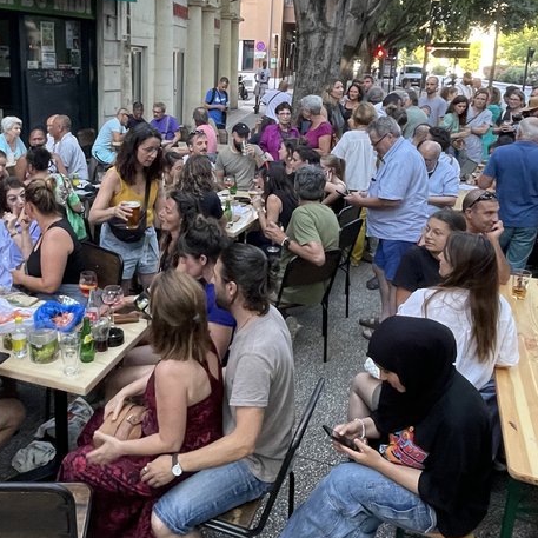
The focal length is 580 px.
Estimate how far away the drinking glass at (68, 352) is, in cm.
305.2
